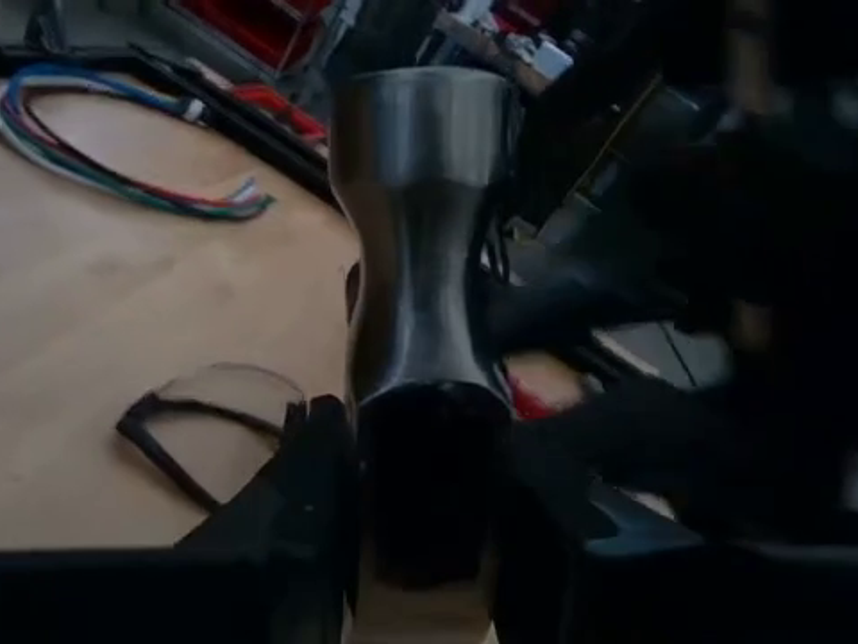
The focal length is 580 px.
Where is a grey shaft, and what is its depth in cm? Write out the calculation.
Position in the image: (426, 117)
Edge pixels: (423, 68), (423, 383)
Apparent size = 383 - 68 = 315 px
Physical size ≈ 4.5 cm
Depth = focal length · physical size / apparent size = 580 · 4.5 / 315 = 8.3 cm
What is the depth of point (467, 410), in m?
0.078
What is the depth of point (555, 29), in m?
3.143
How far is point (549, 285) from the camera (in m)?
0.145
